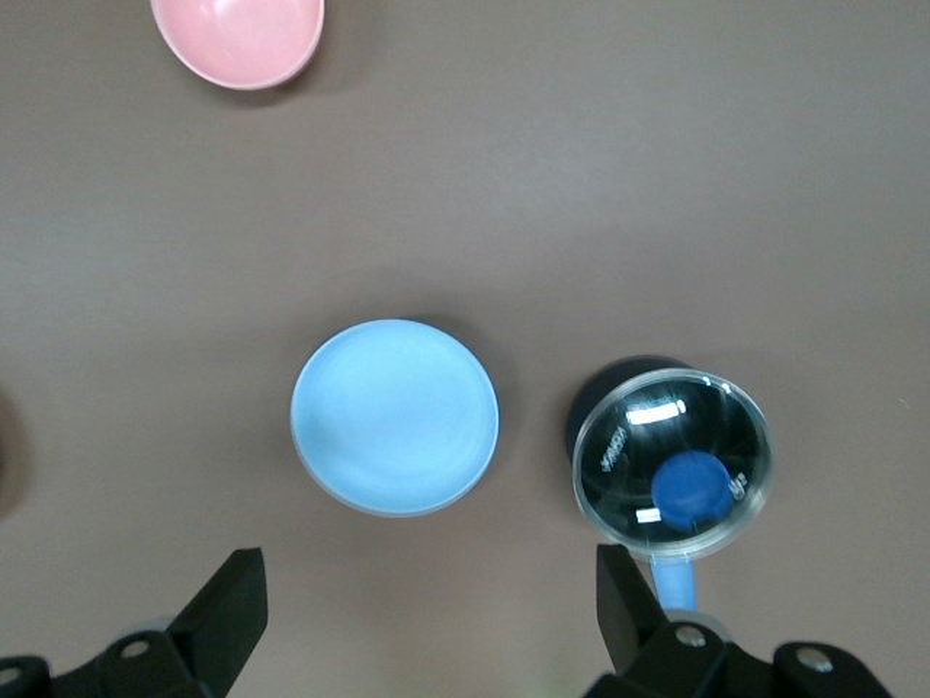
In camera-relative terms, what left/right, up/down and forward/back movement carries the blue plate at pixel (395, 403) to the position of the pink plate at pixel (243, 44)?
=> left 0.125 meters; up 0.321 meters; back 0.071 meters
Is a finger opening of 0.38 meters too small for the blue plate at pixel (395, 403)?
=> no
